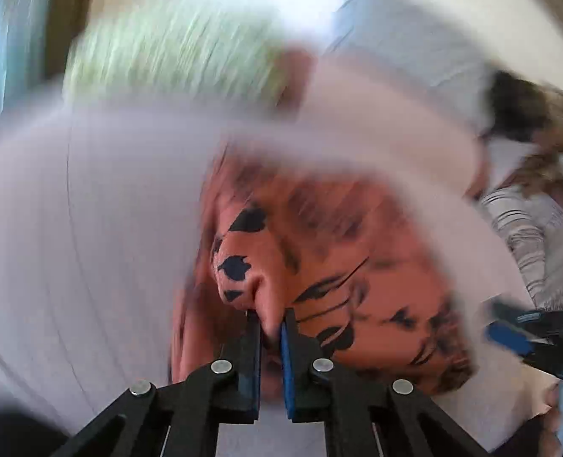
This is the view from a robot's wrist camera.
| point-to-point distance the surface at column 222, row 89–the surface at column 62, row 224 (inches) | 17.2 |
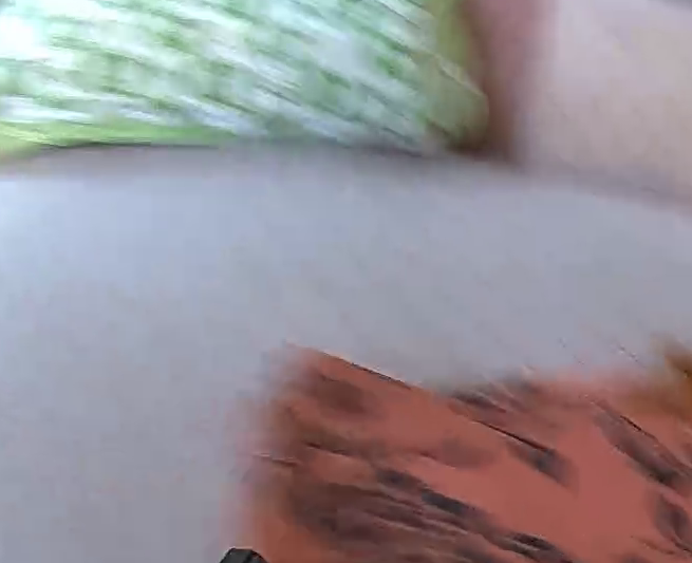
| point-to-point distance the surface at column 333, row 396–the surface at column 672, row 276 (inches) | 12.5 |
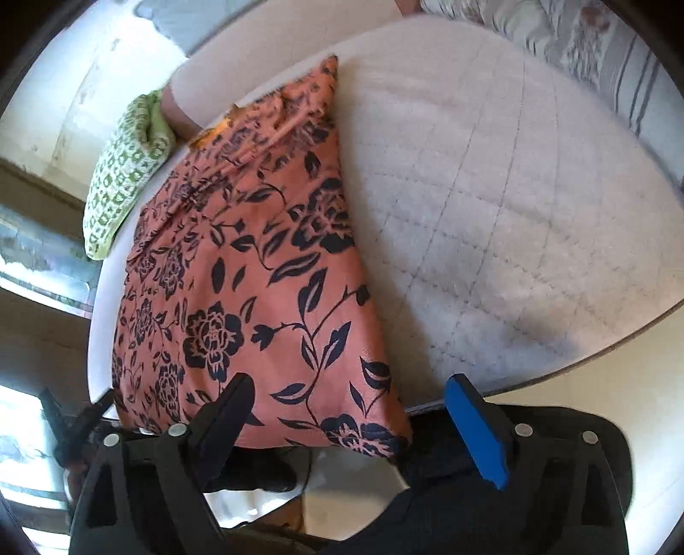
| point-to-point distance the surface at column 151, row 235–the surface at column 269, row 120 (inches) | 11.3 |
